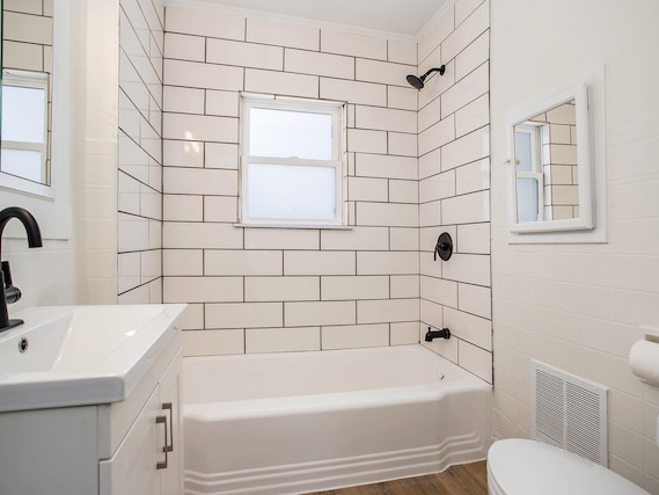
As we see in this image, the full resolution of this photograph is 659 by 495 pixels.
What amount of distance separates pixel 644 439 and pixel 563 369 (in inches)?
12.5

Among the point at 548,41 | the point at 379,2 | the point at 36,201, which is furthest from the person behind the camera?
the point at 379,2

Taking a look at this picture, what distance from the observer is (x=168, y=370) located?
36.5 inches

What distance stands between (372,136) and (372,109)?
0.62 ft

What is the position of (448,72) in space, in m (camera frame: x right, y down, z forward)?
(0.75, -1.09, 2.09)

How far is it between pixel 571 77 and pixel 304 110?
1560 millimetres

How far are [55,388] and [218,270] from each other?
1.72m

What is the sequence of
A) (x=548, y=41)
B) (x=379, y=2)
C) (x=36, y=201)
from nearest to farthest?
(x=36, y=201) → (x=548, y=41) → (x=379, y=2)

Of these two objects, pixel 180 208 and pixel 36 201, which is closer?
pixel 36 201

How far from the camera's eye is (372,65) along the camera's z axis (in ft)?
7.79

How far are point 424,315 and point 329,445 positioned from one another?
1145mm

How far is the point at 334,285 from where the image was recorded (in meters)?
2.30

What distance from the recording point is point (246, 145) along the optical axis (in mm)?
2259

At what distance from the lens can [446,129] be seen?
83.5 inches

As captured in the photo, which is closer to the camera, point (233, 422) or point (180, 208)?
point (233, 422)

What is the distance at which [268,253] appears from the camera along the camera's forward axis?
2.21 m

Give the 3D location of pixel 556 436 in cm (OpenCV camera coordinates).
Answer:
(94, 78, 137)

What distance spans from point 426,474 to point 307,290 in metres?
1.20

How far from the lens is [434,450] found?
166 centimetres

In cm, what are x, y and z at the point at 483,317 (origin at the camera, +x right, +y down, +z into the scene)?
(83, 38, 181)

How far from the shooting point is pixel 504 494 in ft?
3.04

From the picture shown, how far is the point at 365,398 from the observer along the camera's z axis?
162cm

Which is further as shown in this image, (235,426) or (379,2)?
(379,2)
